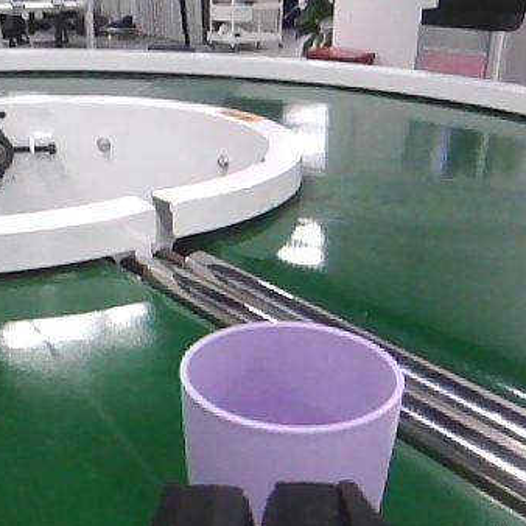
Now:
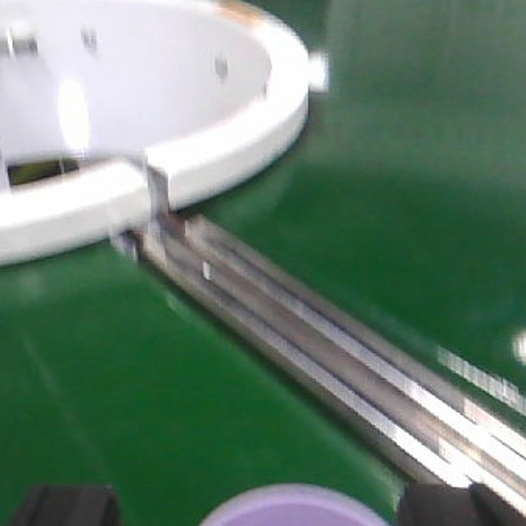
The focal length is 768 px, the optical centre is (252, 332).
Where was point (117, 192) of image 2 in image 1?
[125, 213]
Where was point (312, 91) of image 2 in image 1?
[306, 168]
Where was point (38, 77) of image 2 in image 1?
[55, 178]
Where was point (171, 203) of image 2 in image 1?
[175, 232]
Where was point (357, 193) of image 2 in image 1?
[349, 237]
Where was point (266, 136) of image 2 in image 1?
[265, 187]
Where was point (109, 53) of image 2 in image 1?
[123, 157]
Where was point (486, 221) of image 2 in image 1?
[471, 256]
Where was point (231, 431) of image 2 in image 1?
hidden
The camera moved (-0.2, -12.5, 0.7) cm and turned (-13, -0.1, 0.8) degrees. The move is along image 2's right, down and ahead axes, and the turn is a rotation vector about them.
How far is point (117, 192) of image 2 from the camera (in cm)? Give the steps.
Match in image 1: (125, 213)
Lens distortion: small
With the camera's turn undone = (125, 213) rotated by (13, 0.1, -0.8) degrees = (115, 27)
Shift in y = 27 - 192 = -165 px
Pixels from centre = 27 - 332 = -305 px
Depth = (focal length * move down - pixels from centre * move ahead) / shift = (768 * (-12.5) - (-305) * 0.7) / (-165) = (-9600 - (-213.5)) / (-165) = -9386.5 / (-165) = 56.9 cm
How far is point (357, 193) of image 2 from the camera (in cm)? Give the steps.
Match in image 1: (349, 237)
Lens distortion: small
With the camera's turn undone = (349, 237) rotated by (13, 0.1, -0.8) degrees = (353, 50)
Shift in y = 50 - 193 = -143 px
Pixels from centre = 50 - 332 = -282 px
Depth = (focal length * move down - pixels from centre * move ahead) / shift = (768 * (-12.5) - (-282) * 0.7) / (-143) = (-9600 - (-197.4)) / (-143) = -9402.6 / (-143) = 65.8 cm
